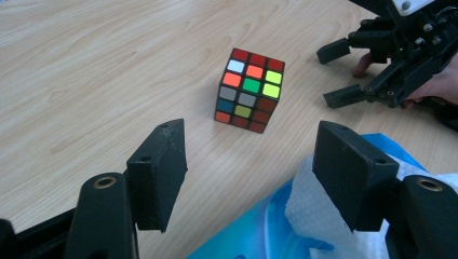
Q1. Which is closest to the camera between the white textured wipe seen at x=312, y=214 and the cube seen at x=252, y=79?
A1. the white textured wipe

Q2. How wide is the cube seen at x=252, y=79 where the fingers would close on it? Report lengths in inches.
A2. approx. 2.1 in

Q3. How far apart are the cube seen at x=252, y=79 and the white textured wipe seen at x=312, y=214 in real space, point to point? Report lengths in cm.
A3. approx. 13.3 cm

